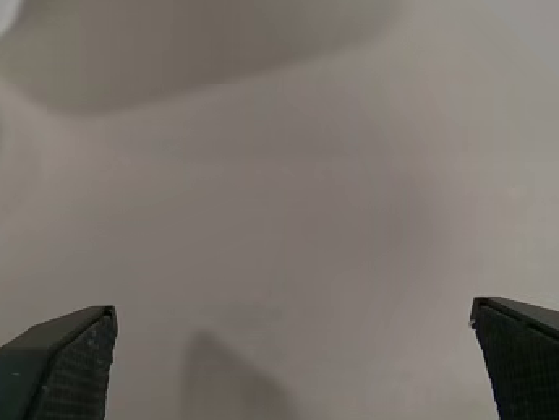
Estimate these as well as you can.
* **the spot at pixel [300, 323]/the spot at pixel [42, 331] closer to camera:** The spot at pixel [42, 331].
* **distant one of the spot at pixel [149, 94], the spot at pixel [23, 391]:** The spot at pixel [149, 94].
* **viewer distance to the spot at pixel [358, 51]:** 0.168 m.
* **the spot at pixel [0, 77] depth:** 0.143 m.
